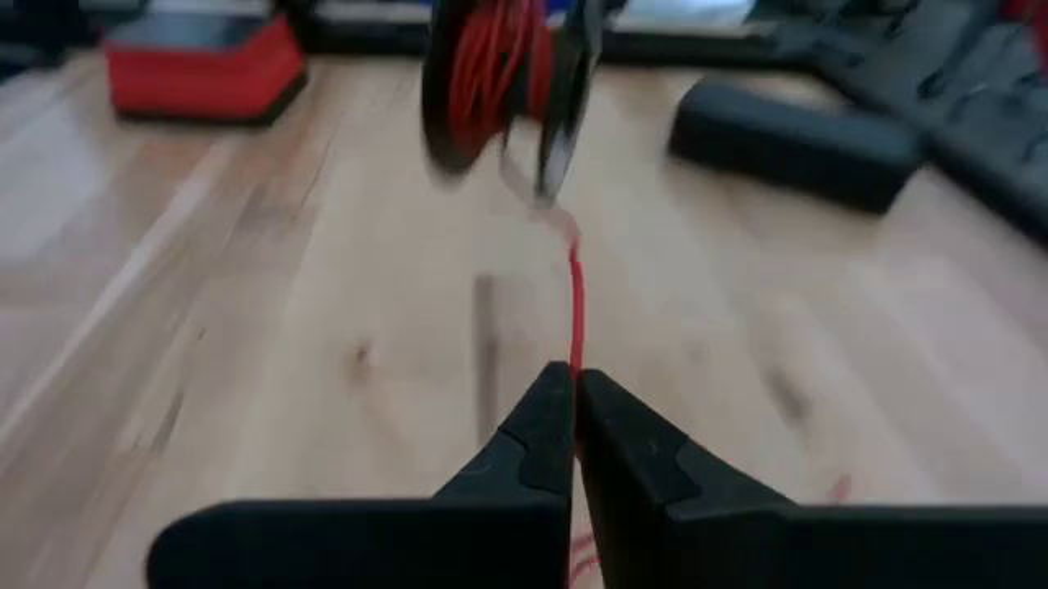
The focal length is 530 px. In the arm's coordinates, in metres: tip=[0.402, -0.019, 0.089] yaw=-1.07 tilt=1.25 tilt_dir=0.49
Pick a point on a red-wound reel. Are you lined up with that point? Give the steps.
Red-wound reel: at (577, 38)
Going straight down, the gripper lands at: (547, 586)
Gap right in the image ~ 0.001 m
Gap up in the image ~ 0.089 m
Image right, in the arm's axes = (cos(yaw), sin(yaw)) = (cos(-1.07), sin(-1.07)) = (0.480, -0.877)
Image up, in the arm's axes = (-sin(yaw), cos(yaw)) = (0.877, 0.480)
Move = gap right * image right + gap up * image up = 0.001 * (0.480, -0.877) + 0.089 * (0.877, 0.480) = (0.079, 0.042) m
Target = tip + move = (0.402, -0.019) + (0.079, 0.042) = (0.481, 0.023) m
Distance to move = sqrt(0.079**2 + 0.042**2) = 0.089 m
Lined up (within 0.02 m)? 0.089 >= 0.02, so no
